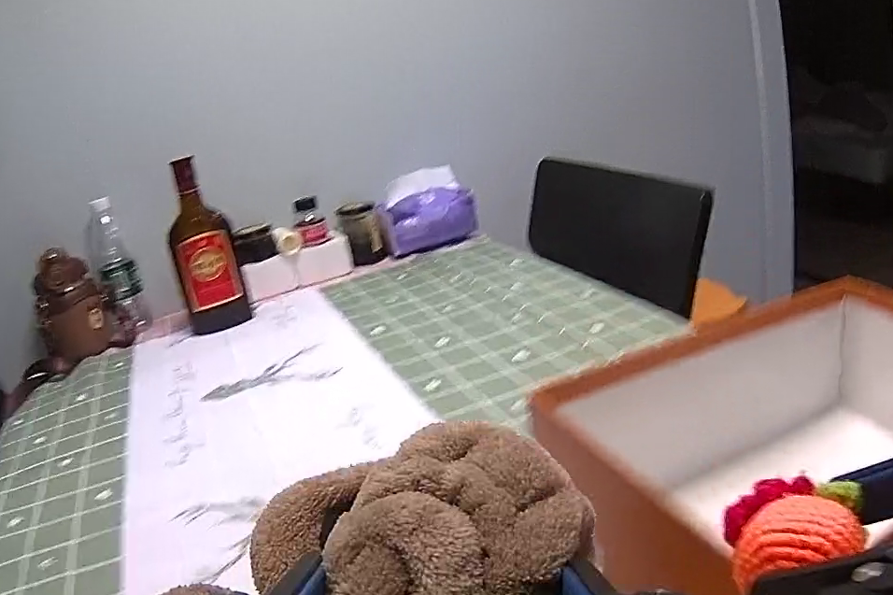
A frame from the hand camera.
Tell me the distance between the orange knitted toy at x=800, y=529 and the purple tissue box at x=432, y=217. approx. 100.9 cm
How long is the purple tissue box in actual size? approx. 15.1 cm
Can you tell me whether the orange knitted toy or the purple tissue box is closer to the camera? the orange knitted toy
